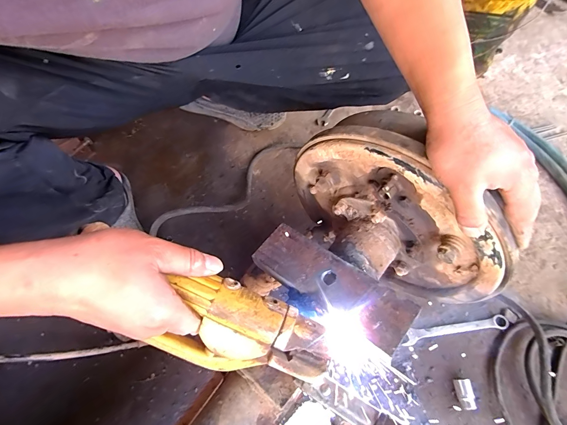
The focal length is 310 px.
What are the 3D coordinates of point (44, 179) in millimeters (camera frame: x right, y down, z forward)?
(-255, -35, 327)

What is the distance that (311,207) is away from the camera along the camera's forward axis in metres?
0.52

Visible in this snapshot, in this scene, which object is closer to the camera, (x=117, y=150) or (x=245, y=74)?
(x=245, y=74)

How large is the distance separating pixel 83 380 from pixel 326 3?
0.68 metres

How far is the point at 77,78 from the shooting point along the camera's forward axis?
0.31 m

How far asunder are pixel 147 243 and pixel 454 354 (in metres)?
0.50

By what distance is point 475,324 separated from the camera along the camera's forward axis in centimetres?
51.4

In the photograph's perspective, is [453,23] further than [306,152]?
No

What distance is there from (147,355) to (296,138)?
0.53 meters

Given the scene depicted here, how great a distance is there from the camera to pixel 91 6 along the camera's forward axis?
19.1 cm

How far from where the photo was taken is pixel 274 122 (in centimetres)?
72.1

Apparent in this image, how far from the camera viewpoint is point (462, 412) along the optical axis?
0.46 meters

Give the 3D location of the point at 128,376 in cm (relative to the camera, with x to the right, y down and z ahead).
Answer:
(-25.1, 26.5, 49.4)

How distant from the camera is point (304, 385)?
0.29 m

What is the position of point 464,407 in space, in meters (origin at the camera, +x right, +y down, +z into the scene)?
(0.268, 0.289, 0.452)

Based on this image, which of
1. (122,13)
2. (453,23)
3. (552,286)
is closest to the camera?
(122,13)

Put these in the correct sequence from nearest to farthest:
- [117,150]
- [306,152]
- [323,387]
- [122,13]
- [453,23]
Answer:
[122,13] < [453,23] < [323,387] < [306,152] < [117,150]

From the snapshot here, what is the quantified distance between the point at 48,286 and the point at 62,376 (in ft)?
1.30

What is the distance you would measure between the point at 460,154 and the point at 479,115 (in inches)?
1.43

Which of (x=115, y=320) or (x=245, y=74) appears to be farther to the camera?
(x=245, y=74)

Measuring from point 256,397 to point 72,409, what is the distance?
0.36m

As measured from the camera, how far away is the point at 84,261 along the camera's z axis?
0.730 feet

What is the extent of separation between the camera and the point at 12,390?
0.48 metres
